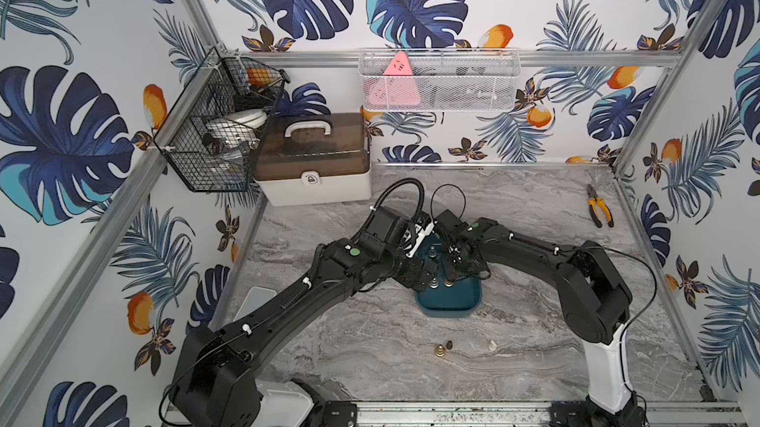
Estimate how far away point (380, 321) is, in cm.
90.3
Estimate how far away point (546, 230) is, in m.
1.078
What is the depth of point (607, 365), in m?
0.584
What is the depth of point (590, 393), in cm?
66.4
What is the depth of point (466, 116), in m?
1.134
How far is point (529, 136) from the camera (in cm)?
119.1
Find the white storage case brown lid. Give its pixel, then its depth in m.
(309, 158), 1.041 m
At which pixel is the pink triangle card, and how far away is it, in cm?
(398, 79), 94.2 cm
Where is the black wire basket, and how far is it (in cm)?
(210, 136), 85.3 cm
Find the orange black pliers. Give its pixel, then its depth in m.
(595, 202), 1.135 m
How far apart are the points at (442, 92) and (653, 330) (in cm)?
79.9
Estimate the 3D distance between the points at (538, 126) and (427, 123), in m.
0.352
